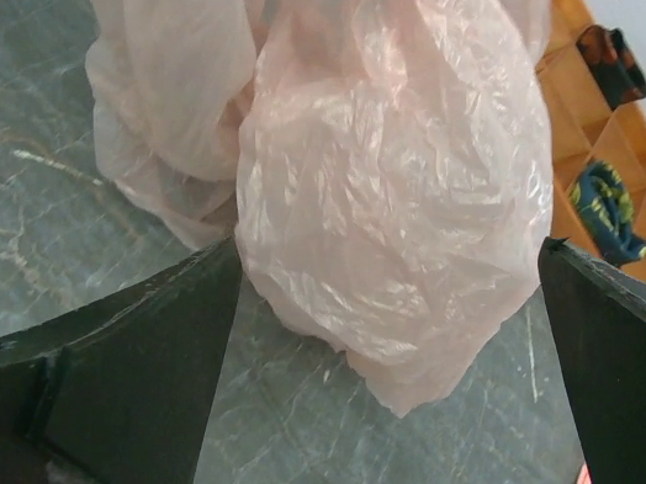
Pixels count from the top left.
**Question:** distance from fingertips to the trash bag @ (395, 169)? A rough figure will do.
**Answer:** 2 centimetres

